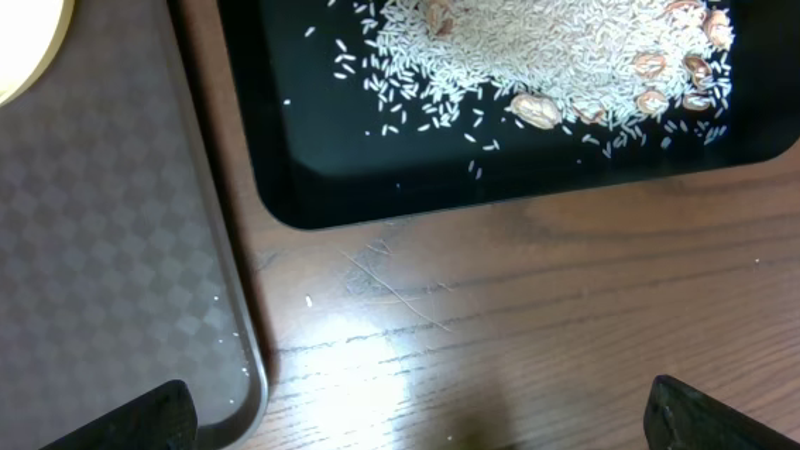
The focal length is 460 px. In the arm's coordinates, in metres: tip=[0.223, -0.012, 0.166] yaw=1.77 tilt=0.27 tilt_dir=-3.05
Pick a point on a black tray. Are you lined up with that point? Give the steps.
Black tray: pixel (340, 177)
Going straight down, the gripper lands at: (402, 261)
Gap right in the picture ≈ -0.035 m
Gap up in the picture ≈ 0.050 m
Picture right, in the arm's axes = (cos(yaw), sin(yaw)) = (cos(1.77), sin(1.77)) = (-0.198, 0.980)
Picture up, in the arm's axes = (-sin(yaw), cos(yaw)) = (-0.980, -0.198)
Move = gap right * picture right + gap up * picture up = -0.035 * (-0.198, 0.980) + 0.050 * (-0.980, -0.198) = (-0.042, -0.044) m
Goal = tip + move = (0.223, -0.012) + (-0.042, -0.044) = (0.181, -0.056) m
Distance to move = sqrt((-0.042)^2 + (-0.044)^2) = 0.061 m
Lined up (within 0.02 m)? 0.061 >= 0.02, so no
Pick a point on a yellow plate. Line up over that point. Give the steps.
Yellow plate: pixel (14, 28)
Going straight down, the gripper lands at: (402, 261)
Gap right in the picture ≈ -0.202 m
Gap up in the picture ≈ 0.125 m
Picture right, in the arm's axes = (cos(yaw), sin(yaw)) = (cos(1.77), sin(1.77)) = (-0.198, 0.980)
Picture up, in the arm's axes = (-sin(yaw), cos(yaw)) = (-0.980, -0.198)
Move = gap right * picture right + gap up * picture up = -0.202 * (-0.198, 0.980) + 0.125 * (-0.980, -0.198) = (-0.083, -0.223) m
Goal = tip + move = (0.223, -0.012) + (-0.083, -0.223) = (0.140, -0.235) m
Distance to move = sqrt((-0.083)^2 + (-0.223)^2) = 0.238 m
Lined up before moving (within 0.02 m)? 0.238 >= 0.02, so no
